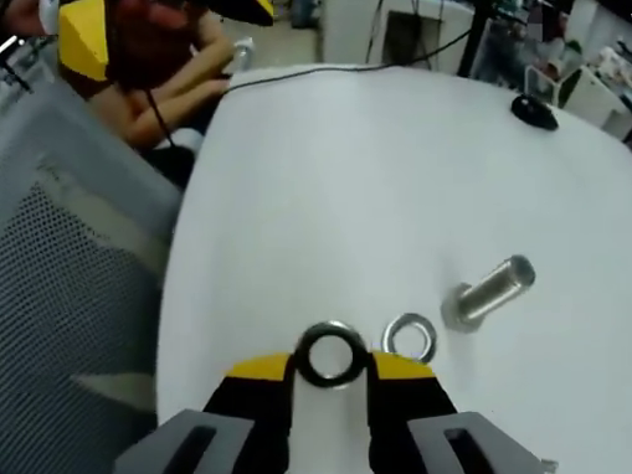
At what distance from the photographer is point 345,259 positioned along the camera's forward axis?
17.4 cm

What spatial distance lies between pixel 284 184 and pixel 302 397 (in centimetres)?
15.6

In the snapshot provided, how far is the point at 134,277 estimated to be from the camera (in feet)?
0.549

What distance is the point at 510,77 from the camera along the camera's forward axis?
1.183 meters

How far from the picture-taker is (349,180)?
210 mm

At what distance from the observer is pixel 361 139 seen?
0.236m

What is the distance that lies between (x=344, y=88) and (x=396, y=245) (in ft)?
0.723

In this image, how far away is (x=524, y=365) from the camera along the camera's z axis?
12.6 cm

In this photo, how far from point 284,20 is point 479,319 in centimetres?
443.2

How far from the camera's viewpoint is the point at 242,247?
18.0 cm

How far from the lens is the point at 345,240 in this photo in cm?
18.1

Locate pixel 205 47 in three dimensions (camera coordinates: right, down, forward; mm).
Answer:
(-270, -457, 473)

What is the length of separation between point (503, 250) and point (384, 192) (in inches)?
4.37

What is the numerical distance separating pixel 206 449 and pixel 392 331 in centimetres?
12.8

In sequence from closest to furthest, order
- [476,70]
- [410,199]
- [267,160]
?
[410,199], [267,160], [476,70]

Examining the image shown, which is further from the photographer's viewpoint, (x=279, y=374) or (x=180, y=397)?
(x=180, y=397)

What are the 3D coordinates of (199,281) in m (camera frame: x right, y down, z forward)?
(-0.081, 0.030, 0.167)

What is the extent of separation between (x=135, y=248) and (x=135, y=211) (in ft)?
0.095

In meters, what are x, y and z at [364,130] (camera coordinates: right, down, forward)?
(0.048, -0.105, 0.243)

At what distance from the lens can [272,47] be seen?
2.286 metres

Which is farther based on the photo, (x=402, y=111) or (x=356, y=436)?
(x=402, y=111)

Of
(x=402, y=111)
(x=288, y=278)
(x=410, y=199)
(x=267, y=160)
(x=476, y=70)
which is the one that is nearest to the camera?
(x=288, y=278)
